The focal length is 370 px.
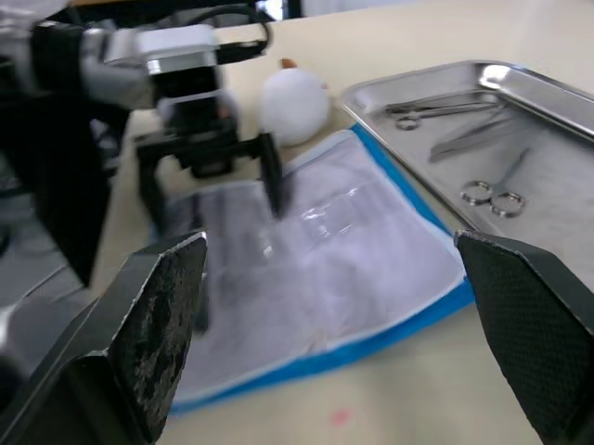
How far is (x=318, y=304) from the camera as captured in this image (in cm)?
19.9

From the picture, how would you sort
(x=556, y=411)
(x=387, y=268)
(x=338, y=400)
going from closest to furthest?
1. (x=556, y=411)
2. (x=338, y=400)
3. (x=387, y=268)

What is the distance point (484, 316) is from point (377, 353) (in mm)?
99

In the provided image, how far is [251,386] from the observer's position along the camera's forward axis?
0.169 metres

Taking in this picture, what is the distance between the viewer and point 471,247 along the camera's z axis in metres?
0.093

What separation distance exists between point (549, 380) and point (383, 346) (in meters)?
0.111

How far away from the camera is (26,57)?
295mm

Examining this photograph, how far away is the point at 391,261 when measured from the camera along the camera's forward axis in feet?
0.670

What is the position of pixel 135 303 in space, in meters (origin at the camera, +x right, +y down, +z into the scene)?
(-0.027, 0.014, 0.061)

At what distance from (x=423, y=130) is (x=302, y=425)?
0.278m

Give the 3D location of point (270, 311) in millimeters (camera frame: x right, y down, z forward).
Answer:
(-14, 50, 198)

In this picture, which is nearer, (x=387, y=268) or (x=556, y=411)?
(x=556, y=411)

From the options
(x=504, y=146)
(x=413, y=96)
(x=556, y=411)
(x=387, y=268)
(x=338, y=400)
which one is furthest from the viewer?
(x=413, y=96)

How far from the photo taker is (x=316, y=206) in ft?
0.824

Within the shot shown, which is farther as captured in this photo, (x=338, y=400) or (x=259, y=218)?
(x=259, y=218)

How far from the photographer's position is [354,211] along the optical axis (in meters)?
0.241

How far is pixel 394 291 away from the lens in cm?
19.2

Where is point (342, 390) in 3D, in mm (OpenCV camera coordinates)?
(21, 80, 168)

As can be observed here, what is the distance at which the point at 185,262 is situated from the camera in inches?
3.26

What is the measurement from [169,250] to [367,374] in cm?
13.2

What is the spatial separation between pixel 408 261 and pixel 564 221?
0.131 m

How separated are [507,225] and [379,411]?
15.5cm

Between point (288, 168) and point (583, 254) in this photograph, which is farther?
point (288, 168)
